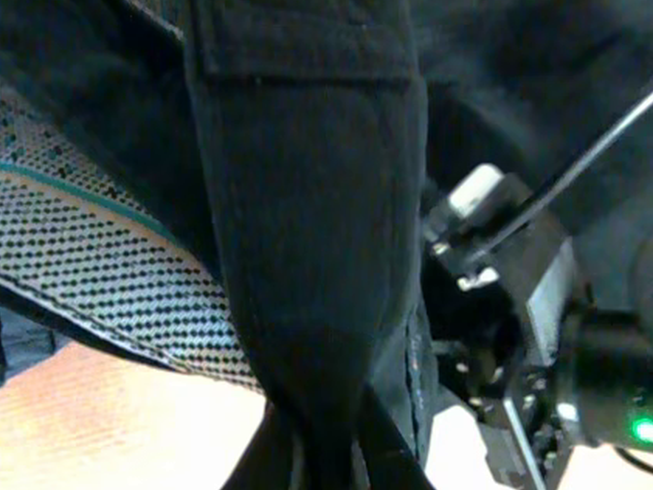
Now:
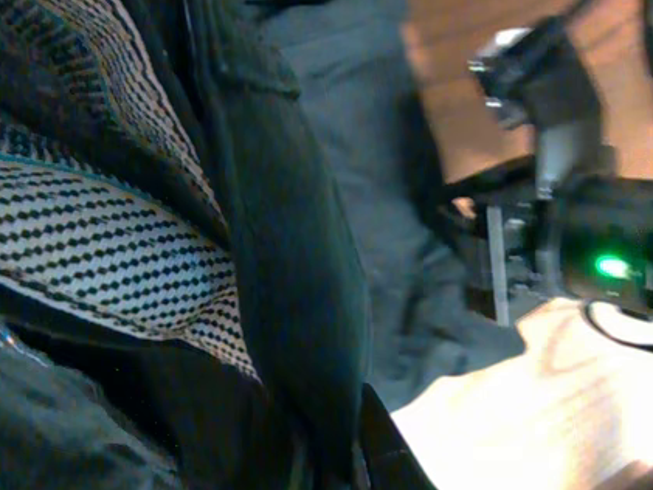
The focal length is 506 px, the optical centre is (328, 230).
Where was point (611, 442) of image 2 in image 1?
out of view
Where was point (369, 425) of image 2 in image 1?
on the gripper
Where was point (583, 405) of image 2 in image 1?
out of view
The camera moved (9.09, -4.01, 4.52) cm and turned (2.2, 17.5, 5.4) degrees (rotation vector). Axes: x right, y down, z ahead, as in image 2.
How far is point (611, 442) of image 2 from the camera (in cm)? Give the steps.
Match in image 1: out of view, so can't triangulate
Depth ≈ 43.3 cm
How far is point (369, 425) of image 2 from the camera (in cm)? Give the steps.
Match in image 1: it moves with the camera, so can't triangulate
Depth ≈ 7.3 cm
